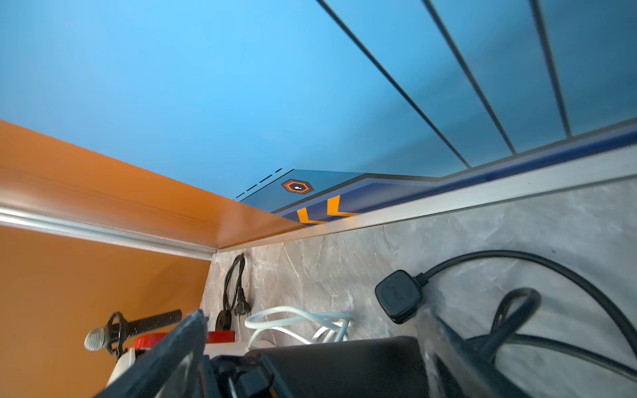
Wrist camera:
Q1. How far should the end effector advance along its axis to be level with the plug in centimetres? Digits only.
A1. 11.1

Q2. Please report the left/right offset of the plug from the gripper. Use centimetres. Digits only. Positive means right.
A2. +9.4

